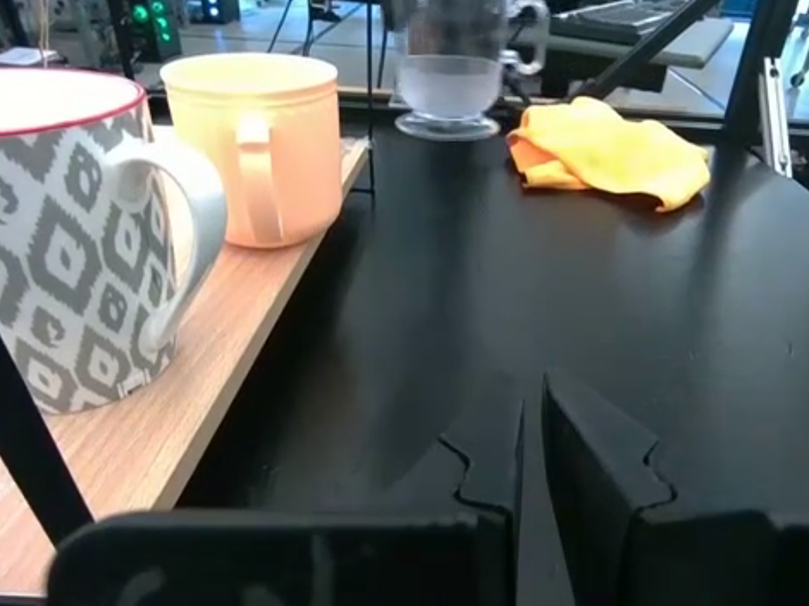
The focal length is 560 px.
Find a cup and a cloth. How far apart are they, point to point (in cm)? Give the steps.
Cup: at (451, 71), depth ≈ 58.7 cm
Cloth: at (582, 150), depth ≈ 55.0 cm
Offset across the image ≈ 16.2 cm
Depth offset = 58.7 − 55.0 = 3.7 cm
Distance = √(offset across the image² + depth offset²) = √(16.2² + 3.7²) = 16.6 cm
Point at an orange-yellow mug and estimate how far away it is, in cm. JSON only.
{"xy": [253, 100], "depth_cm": 25.5}
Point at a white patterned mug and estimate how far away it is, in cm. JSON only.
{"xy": [47, 160], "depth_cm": 13.7}
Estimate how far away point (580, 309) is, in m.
0.37
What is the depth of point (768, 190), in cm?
58.1
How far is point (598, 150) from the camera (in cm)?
55.2
